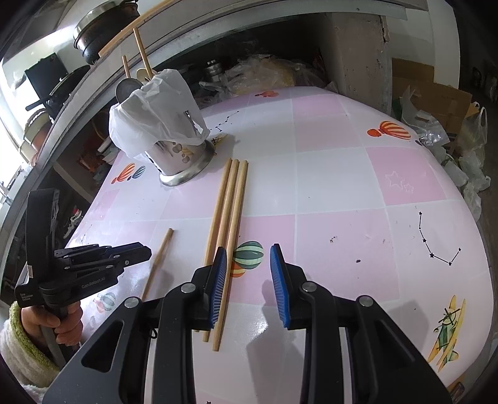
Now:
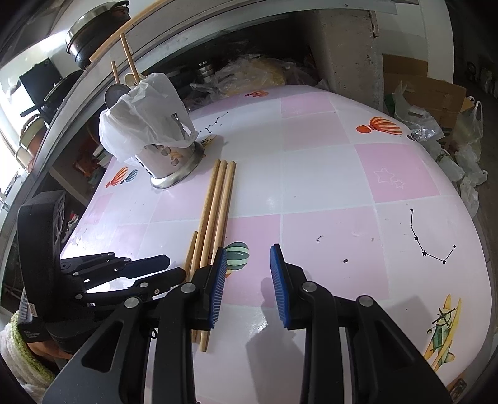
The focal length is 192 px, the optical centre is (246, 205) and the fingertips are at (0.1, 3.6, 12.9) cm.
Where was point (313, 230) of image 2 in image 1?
[327, 230]
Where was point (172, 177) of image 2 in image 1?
[182, 175]
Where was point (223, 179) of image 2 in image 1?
[235, 178]
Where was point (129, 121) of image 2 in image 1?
[141, 116]
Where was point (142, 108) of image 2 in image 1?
[155, 103]
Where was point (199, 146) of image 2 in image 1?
[209, 144]
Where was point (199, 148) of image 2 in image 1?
[210, 146]
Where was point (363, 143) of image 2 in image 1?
[374, 146]
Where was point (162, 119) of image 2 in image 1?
[175, 115]
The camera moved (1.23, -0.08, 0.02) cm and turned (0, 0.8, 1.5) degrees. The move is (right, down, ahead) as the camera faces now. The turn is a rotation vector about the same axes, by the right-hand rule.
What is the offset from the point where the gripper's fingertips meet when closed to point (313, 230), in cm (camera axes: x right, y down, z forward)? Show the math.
Same point in image 1: (327, 230)
Lens distortion: too large to triangulate
Estimated depth ≈ 17.4 cm
Right of the camera ≈ 6.4 cm
Down from the camera ≈ 2.4 cm
Offset = (right, down, depth) - fingertips = (6.4, 2.4, 17.4) - (0.1, 3.6, 12.9) = (6.3, -1.2, 4.5) cm
Between the fingers? no
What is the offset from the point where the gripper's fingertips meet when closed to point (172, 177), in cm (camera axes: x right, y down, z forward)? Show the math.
Same point in image 1: (182, 175)
Lens distortion: small
Without the rotation = (182, 175) rotated by (0, -0.8, -1.5) degrees = (178, 177)
Parallax in x = 178 - 172 = 6 px, too small to triangulate
Estimated depth ≈ 29.4 cm
Right of the camera ≈ -12.1 cm
Down from the camera ≈ -4.5 cm
Offset = (right, down, depth) - fingertips = (-12.1, -4.5, 29.4) - (0.1, 3.6, 12.9) = (-12.2, -8.1, 16.5) cm
Between the fingers? no
